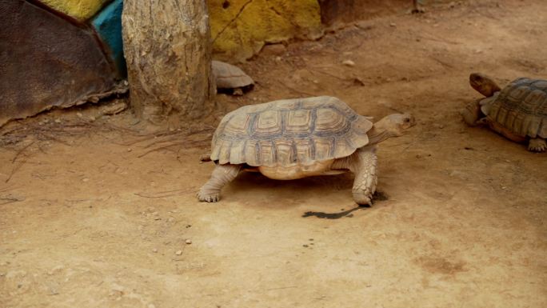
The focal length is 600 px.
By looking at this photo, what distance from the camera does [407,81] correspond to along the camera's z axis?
8070 mm

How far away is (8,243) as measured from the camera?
4.21m

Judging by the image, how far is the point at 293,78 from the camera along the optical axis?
8.23 m

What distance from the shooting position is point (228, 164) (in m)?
5.20

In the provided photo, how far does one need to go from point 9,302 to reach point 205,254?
1275 mm

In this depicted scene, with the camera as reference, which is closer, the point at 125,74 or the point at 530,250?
the point at 530,250

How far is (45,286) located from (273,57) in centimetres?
573

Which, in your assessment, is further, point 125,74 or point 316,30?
point 316,30

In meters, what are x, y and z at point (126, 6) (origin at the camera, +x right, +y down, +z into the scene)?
(-1.54, -1.54, 6.33)

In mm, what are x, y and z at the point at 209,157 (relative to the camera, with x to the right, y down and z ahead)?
(-610, 30, 5719)

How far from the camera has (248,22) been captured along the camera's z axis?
27.8 ft

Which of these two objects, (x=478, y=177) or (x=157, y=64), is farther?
(x=157, y=64)

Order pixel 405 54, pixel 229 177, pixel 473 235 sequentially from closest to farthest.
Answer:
pixel 473 235, pixel 229 177, pixel 405 54

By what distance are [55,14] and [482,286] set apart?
506 centimetres

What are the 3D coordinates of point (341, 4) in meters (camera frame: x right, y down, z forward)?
(1.07, -2.34, 9.45)

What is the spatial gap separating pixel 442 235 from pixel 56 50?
449cm

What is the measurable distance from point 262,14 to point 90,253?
17.6ft

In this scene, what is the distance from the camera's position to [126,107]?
691cm

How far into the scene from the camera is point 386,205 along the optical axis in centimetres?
481

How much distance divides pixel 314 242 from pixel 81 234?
1695 millimetres

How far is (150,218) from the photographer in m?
4.74

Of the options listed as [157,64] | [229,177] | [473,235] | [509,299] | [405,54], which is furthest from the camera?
[405,54]

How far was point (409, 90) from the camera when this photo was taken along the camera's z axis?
7.78 metres
